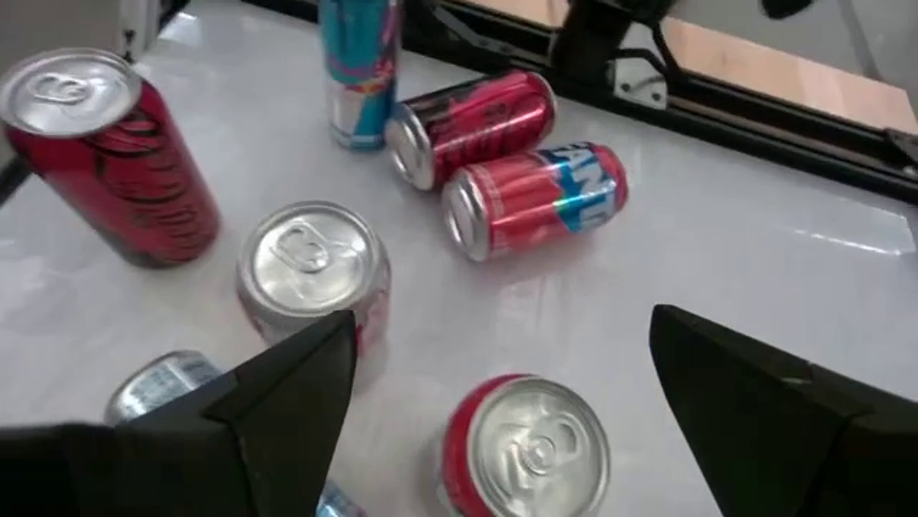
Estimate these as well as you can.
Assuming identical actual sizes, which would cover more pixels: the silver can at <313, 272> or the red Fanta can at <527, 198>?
The silver can.

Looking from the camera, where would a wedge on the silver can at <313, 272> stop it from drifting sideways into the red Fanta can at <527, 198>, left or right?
Right.

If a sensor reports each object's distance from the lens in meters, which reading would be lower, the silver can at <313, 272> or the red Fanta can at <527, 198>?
The silver can.

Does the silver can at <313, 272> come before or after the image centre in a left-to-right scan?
Before.

